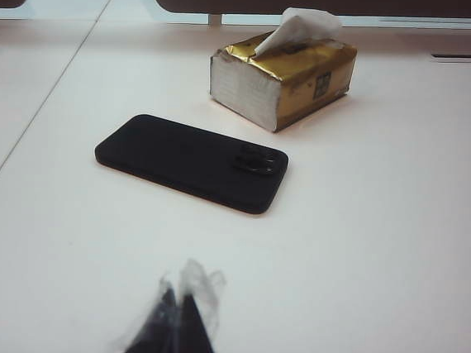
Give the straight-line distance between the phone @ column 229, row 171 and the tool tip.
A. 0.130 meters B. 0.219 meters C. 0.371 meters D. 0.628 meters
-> B. 0.219 meters
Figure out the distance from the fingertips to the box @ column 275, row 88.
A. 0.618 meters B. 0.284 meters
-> B. 0.284 meters
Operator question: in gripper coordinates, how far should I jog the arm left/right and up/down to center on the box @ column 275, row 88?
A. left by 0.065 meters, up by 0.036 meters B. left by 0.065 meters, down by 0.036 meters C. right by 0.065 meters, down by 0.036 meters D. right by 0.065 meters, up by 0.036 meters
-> C. right by 0.065 meters, down by 0.036 meters
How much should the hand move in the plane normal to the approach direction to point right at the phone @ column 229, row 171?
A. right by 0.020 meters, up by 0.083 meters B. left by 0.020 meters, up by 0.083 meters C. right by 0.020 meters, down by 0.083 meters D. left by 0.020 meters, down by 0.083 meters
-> C. right by 0.020 meters, down by 0.083 meters
